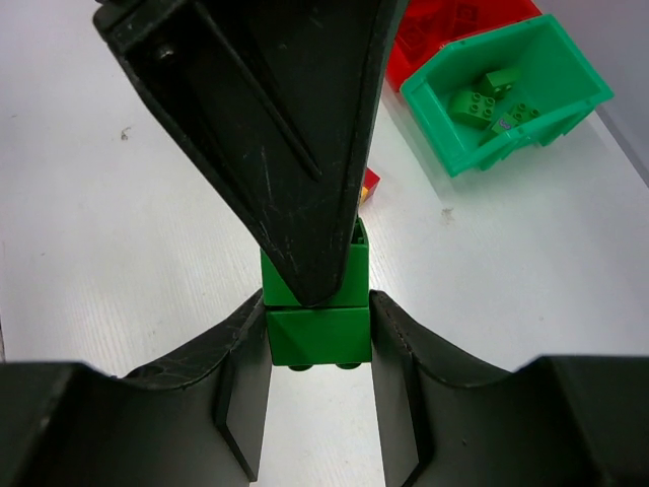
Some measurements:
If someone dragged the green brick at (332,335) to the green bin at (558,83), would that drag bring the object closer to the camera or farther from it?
farther
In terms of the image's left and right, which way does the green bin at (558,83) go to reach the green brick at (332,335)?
left
